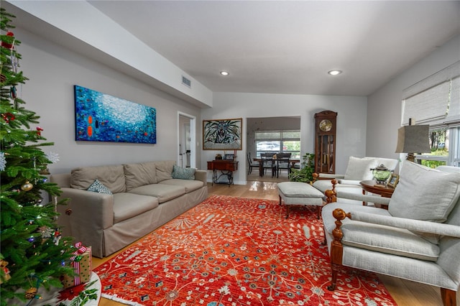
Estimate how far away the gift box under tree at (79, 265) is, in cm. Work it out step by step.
Edge pixels: (89, 246), (67, 288)
Physical span ≈ 32.1 cm
Apparent span = √((89 − 67)² + (288 − 246)²) = 47 px
Focal length ≈ 190 px
Distance from the camera = focal length × physical span / apparent span = 190 × 32.1 / 47 = 129.8 cm
